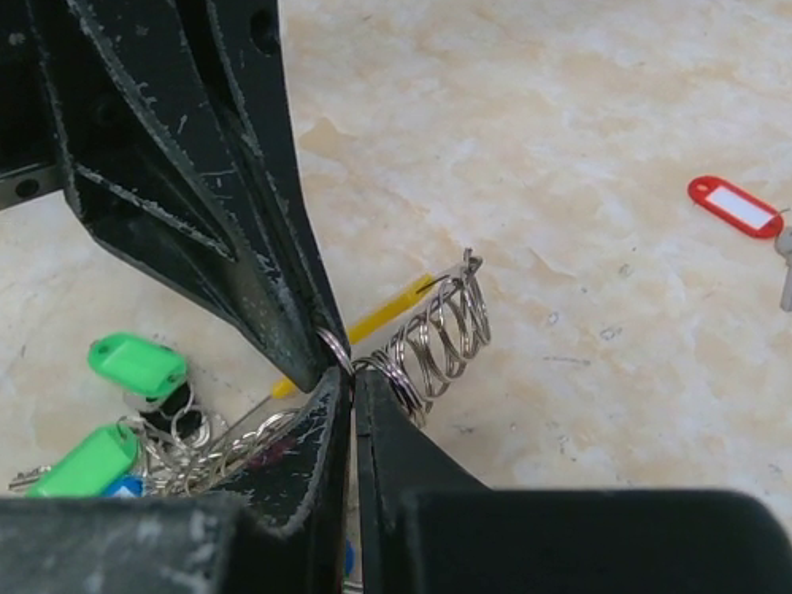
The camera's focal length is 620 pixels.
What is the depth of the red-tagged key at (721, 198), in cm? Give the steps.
Physical size ≈ 4.8 cm
Edge pixels: (691, 181), (778, 231)
Apparent size = √((778 − 691)² + (231 − 181)²) = 100 px
Distance from the camera = focal length × physical size ÷ apparent size = 620 × 4.8 ÷ 100 = 29.8 cm
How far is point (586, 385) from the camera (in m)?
0.254
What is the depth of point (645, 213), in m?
0.312
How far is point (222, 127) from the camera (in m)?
0.137
